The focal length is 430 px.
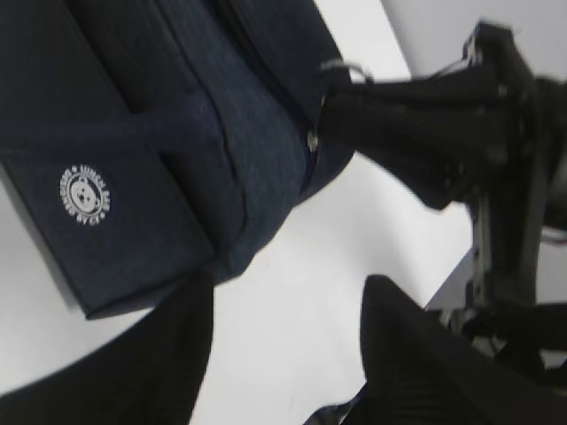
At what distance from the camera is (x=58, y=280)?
0.969ft

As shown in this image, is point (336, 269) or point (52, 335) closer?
point (52, 335)

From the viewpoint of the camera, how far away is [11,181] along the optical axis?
28.2 cm

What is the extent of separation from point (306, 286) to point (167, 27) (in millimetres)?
320

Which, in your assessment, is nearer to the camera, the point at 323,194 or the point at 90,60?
the point at 90,60

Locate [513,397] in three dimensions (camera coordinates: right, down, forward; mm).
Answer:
(34, 29, 65)

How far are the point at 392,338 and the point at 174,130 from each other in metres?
0.10

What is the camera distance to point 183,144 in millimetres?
162

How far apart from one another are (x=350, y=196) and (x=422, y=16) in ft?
1.13

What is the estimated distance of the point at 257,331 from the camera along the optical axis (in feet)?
1.28

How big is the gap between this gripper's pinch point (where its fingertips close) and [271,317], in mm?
295

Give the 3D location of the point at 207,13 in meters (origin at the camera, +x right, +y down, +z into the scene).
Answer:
(-0.033, -0.079, 0.188)

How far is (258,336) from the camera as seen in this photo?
38.9cm

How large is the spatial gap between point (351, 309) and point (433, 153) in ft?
1.03

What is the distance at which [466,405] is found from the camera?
62 millimetres

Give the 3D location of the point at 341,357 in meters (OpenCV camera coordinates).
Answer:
(0.059, 0.163, 0.449)

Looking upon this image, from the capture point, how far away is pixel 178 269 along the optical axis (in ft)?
0.77

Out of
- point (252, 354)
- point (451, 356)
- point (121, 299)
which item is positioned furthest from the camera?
point (252, 354)

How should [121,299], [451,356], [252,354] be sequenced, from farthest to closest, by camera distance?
[252,354]
[121,299]
[451,356]

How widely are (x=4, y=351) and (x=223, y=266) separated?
158mm

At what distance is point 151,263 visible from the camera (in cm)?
23.9

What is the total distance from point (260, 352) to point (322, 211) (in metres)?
0.17

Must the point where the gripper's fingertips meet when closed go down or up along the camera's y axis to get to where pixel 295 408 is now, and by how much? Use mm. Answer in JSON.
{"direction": "down", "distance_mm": 157}

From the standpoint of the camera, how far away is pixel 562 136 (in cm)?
20.0

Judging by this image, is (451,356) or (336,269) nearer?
(451,356)

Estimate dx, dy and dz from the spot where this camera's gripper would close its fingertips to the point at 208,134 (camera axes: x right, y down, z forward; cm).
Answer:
(-3.0, -5.6, 4.4)

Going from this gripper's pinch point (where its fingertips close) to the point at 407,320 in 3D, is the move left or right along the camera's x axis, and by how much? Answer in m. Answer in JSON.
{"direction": "right", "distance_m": 0.024}
